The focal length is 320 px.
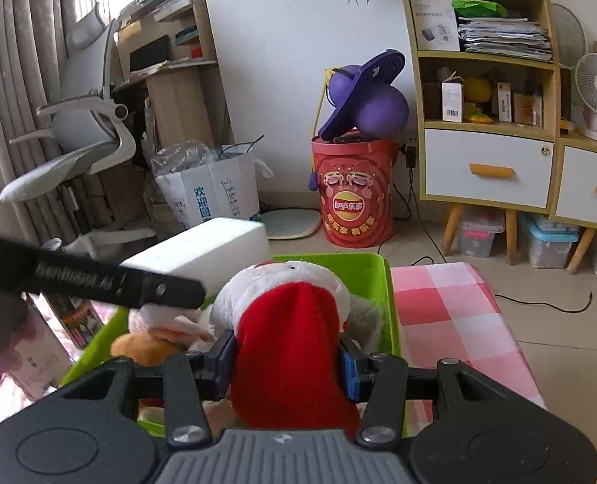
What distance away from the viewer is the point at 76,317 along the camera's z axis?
30.4 cm

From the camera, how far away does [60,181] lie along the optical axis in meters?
0.841

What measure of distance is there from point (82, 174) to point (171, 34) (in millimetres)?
886

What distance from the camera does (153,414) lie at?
168 mm

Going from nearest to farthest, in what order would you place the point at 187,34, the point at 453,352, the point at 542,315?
the point at 453,352
the point at 542,315
the point at 187,34

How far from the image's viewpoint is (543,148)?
2.045 ft

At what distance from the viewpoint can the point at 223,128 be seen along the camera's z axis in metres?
1.401

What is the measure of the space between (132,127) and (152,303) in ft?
3.956

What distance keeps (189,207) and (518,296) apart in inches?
41.83

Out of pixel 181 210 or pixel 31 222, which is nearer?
pixel 181 210

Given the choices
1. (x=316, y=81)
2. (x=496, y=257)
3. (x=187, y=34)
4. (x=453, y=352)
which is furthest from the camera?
(x=187, y=34)

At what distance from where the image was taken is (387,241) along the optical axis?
1.023 meters

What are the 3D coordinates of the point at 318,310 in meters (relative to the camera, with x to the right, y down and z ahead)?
(0.007, 0.025, 0.117)

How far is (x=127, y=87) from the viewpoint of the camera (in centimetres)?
104.9

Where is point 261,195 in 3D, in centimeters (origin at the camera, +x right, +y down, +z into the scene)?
(-16.3, -20.8, 142.1)

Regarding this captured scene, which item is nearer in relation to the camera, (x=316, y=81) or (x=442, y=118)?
(x=442, y=118)

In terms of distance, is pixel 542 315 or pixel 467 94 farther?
pixel 467 94

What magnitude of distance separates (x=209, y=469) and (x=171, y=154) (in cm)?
116.9

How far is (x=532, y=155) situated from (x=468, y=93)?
251mm

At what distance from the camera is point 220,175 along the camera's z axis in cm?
104.4

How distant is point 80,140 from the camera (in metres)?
1.046

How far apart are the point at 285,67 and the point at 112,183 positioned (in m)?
1.115

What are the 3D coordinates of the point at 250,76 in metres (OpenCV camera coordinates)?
(-0.184, -0.664, 1.162)
